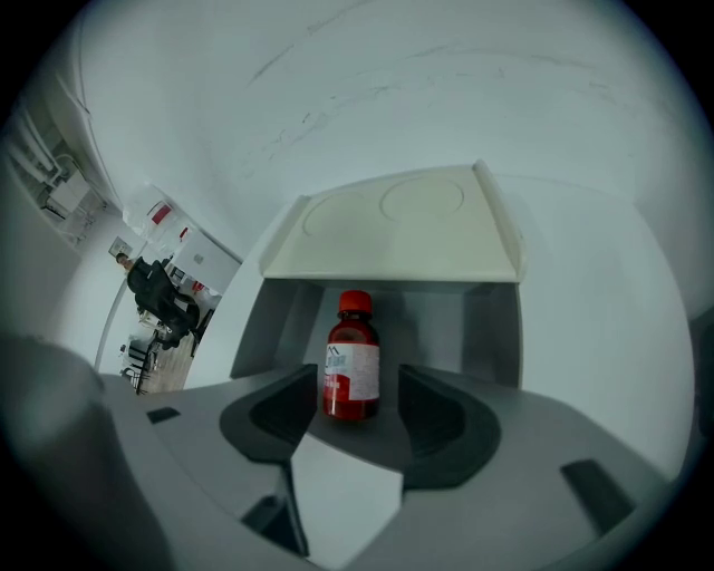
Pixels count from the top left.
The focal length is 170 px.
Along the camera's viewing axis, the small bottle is eleven centimetres out.
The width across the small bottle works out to four centimetres.
